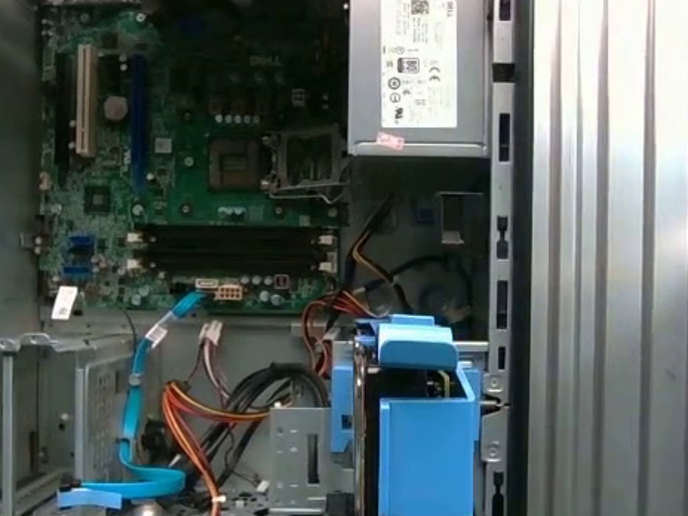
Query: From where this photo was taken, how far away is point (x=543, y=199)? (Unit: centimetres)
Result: 48.8 centimetres
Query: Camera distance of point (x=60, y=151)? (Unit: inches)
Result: 18.8 inches
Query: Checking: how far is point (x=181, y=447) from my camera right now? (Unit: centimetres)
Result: 43.8 centimetres
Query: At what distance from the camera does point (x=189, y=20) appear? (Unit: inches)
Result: 19.1 inches
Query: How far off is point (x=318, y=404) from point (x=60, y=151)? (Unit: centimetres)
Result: 28.7 centimetres
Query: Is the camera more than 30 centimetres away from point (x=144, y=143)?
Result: yes
